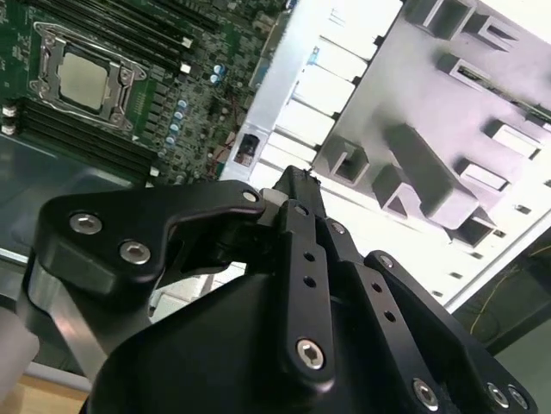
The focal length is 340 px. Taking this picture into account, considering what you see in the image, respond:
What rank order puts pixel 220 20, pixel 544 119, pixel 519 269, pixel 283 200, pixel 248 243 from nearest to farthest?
pixel 248 243
pixel 283 200
pixel 220 20
pixel 544 119
pixel 519 269

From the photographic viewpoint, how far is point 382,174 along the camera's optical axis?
0.375 metres

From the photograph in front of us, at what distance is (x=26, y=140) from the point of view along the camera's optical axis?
0.358 m

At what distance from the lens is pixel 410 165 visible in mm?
305

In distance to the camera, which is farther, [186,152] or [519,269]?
[519,269]

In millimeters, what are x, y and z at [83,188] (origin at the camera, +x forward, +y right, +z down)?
(349, -197, -17)

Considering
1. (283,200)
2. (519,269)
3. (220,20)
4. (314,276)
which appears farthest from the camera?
(519,269)

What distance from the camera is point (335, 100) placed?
1.130 feet

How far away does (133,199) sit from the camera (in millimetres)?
86

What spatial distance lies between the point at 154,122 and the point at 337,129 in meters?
0.187

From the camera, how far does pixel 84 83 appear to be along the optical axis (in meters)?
0.320

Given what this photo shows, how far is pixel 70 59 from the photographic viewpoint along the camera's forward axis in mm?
309

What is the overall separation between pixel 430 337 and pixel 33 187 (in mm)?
353

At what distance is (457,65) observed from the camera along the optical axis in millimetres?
294

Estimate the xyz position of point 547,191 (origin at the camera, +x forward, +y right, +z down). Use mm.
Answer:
(391, 316, -16)

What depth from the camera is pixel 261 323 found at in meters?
0.075

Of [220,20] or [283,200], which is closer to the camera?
[283,200]

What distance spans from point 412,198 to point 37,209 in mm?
382

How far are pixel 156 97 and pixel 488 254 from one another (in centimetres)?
44.5

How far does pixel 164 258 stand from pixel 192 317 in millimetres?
15

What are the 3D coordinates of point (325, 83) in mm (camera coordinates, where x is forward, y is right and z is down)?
(336, 51, -120)

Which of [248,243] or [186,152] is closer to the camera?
[248,243]

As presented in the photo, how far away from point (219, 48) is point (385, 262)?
0.864 feet
